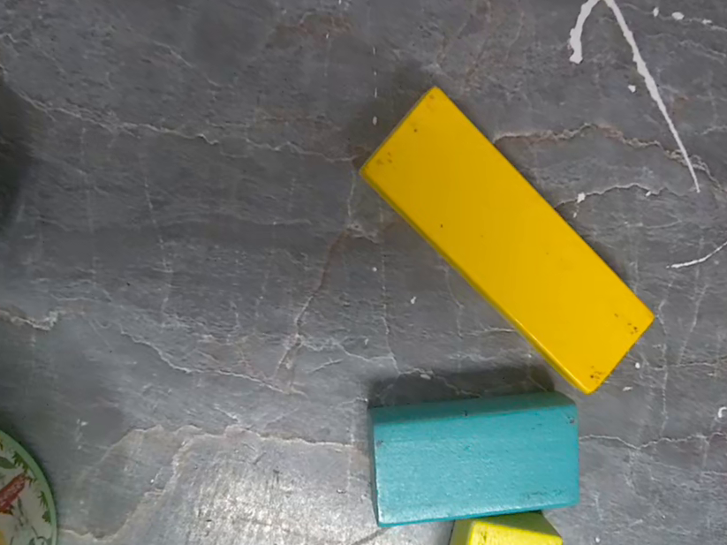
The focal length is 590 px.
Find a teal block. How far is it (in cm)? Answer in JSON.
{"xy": [465, 456], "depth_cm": 17.1}
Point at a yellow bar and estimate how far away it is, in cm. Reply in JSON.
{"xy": [442, 176], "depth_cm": 16.6}
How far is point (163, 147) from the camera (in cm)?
17.0
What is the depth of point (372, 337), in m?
0.18
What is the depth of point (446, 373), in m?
0.18
